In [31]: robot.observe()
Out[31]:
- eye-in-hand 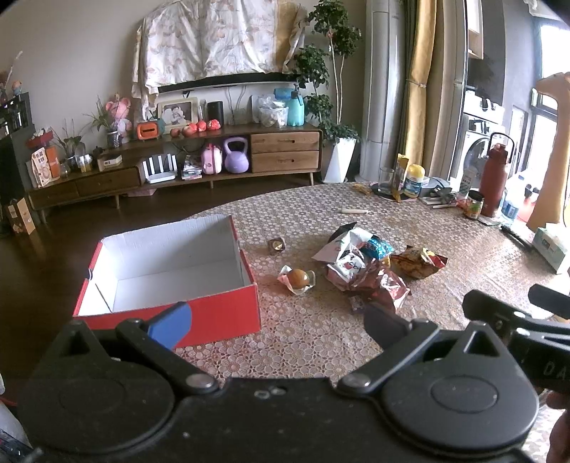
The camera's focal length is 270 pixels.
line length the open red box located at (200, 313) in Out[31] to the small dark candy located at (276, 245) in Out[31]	27.3 centimetres
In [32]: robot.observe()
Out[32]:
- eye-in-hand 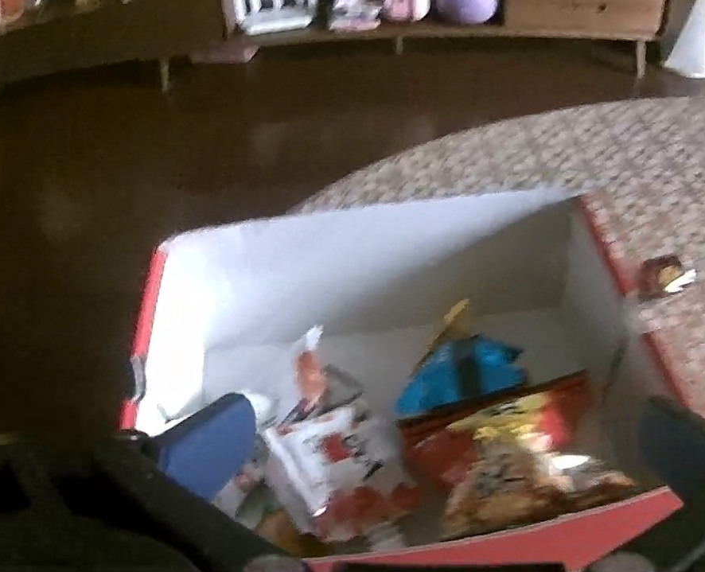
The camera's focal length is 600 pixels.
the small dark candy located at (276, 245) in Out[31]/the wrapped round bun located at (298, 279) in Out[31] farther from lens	the small dark candy
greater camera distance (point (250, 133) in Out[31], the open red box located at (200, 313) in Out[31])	point (250, 133) in Out[31]
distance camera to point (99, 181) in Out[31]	167.1 centimetres
